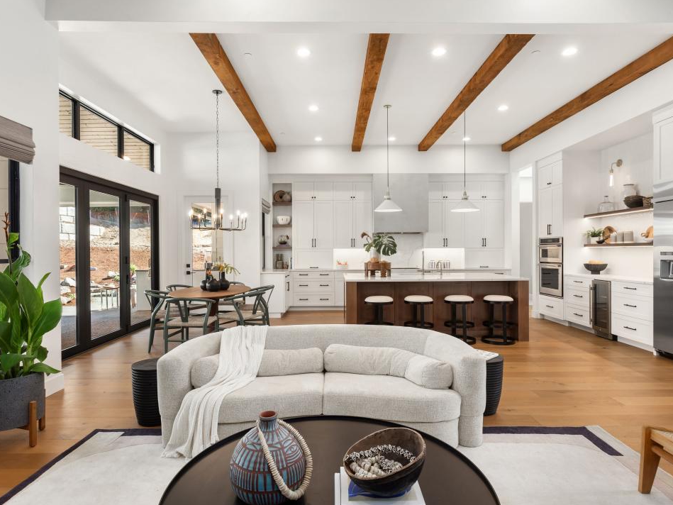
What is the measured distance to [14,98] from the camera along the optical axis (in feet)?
9.70

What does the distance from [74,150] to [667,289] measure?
266 inches

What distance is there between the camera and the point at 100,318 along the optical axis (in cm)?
516

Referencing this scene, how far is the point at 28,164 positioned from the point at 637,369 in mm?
5893

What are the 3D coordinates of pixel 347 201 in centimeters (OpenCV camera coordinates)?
(22, -106, 815)

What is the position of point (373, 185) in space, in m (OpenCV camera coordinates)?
(0.74, -1.34, 7.92)

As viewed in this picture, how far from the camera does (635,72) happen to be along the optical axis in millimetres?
4343

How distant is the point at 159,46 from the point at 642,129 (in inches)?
232

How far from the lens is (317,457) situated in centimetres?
156

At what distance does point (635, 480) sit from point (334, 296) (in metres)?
5.97

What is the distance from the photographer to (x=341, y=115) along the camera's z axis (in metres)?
6.09

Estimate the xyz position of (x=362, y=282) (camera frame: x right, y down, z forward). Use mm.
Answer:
(351, 415, 5414)

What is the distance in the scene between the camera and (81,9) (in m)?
3.19

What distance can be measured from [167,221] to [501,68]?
548 cm

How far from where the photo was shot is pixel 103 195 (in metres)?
5.18

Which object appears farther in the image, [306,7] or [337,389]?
[306,7]

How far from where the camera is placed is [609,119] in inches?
198

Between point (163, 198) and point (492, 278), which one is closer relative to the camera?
point (492, 278)

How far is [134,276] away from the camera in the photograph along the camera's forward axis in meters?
5.92

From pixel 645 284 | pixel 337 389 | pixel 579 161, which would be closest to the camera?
pixel 337 389

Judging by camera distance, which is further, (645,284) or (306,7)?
(645,284)

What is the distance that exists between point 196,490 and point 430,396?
1.44 metres

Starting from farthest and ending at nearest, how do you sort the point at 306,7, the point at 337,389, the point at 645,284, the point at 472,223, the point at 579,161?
the point at 472,223, the point at 579,161, the point at 645,284, the point at 306,7, the point at 337,389
